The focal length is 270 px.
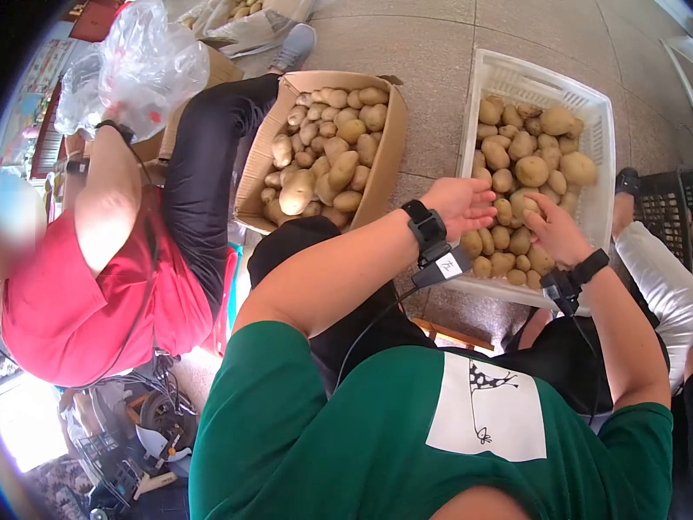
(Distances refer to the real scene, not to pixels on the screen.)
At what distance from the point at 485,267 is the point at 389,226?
0.257m

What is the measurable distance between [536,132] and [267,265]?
63.1 centimetres

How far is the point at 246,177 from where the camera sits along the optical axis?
1.965 ft

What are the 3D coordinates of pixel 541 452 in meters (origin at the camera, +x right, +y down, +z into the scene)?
(0.165, 0.169, 0.138)

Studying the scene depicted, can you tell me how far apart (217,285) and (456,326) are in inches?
23.66

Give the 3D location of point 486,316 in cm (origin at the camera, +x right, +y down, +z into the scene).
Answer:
(37.4, 15.1, 63.7)

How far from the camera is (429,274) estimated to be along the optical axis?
0.288 m

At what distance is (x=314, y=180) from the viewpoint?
576 mm

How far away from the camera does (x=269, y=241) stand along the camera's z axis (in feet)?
1.183

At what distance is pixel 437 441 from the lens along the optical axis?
0.179m

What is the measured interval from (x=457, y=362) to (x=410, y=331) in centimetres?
15.2

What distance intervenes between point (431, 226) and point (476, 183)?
0.336ft

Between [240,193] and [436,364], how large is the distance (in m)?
0.568

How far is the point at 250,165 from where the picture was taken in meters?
0.593

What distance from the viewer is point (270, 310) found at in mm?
265

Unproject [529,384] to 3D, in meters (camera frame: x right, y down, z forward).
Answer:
(0.205, 0.142, 0.225)

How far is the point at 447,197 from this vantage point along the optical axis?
279 mm

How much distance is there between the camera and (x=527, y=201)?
0.335 metres
